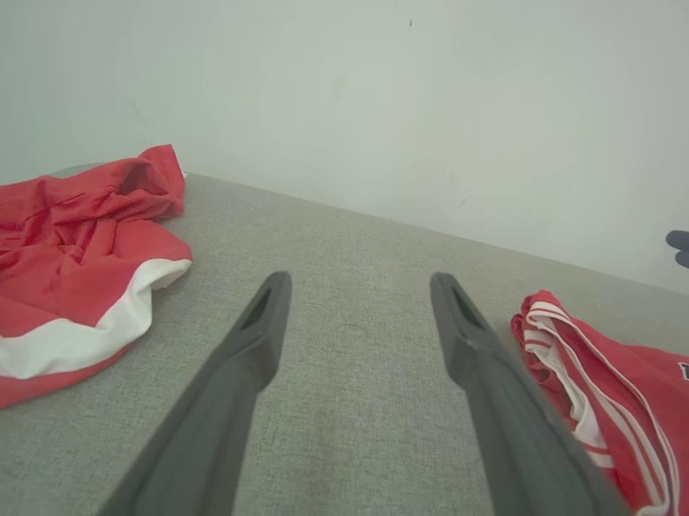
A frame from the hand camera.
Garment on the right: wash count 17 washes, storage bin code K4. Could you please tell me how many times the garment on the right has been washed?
17 washes
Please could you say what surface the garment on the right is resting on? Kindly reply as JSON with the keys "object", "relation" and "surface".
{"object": "garment on the right", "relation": "on", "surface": "grey fabric-like surface"}
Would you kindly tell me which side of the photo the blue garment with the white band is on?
It's red, not blue, and on the left.
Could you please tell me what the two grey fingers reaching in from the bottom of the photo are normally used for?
Gripping and picking things up
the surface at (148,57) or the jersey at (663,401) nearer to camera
The jersey at (663,401).
